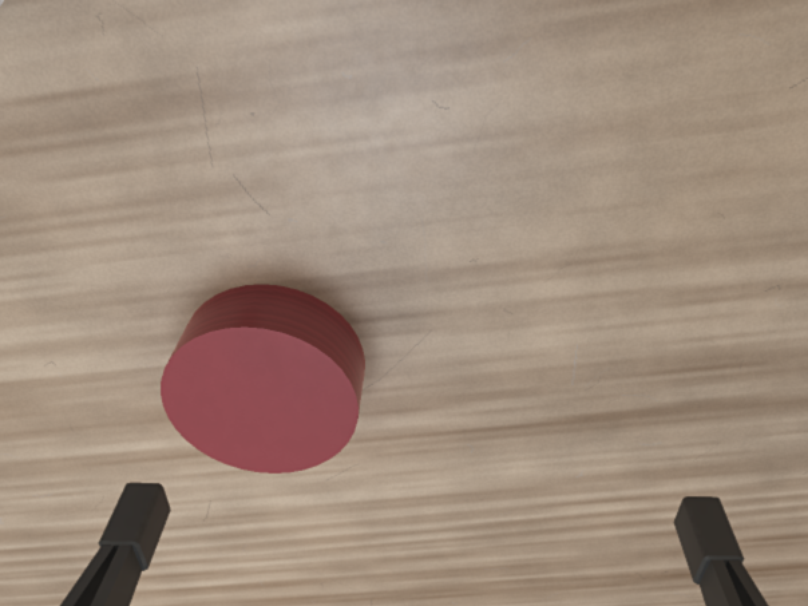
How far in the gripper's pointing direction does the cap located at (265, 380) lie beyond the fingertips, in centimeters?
5.2 centimeters.
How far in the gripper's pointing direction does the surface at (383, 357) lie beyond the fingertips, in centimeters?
7.3 centimeters.
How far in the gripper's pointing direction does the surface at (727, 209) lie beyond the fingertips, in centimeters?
7.4 centimeters.
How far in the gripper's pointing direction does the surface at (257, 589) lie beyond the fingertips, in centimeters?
7.0 centimeters.
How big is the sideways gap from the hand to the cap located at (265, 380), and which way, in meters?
0.045 meters left.
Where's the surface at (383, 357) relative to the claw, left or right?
Left.
